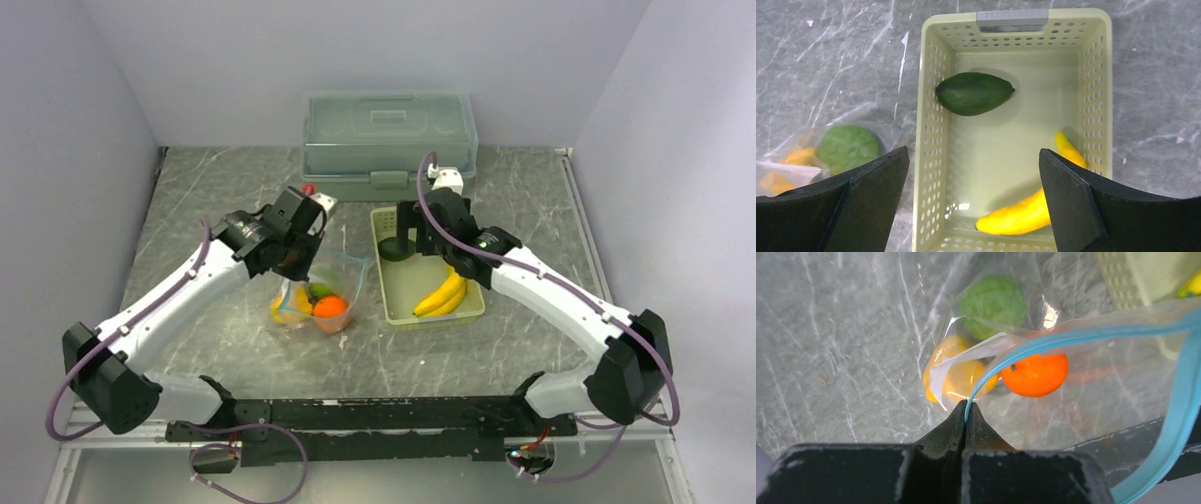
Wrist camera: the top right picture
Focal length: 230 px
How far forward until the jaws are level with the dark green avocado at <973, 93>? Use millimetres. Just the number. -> 128
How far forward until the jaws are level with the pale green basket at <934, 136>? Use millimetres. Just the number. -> 98
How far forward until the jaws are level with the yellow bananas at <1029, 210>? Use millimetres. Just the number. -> 9
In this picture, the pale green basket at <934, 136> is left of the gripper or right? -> left
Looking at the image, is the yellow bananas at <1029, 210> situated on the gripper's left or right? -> right
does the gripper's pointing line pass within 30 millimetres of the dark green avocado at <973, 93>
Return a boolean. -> false
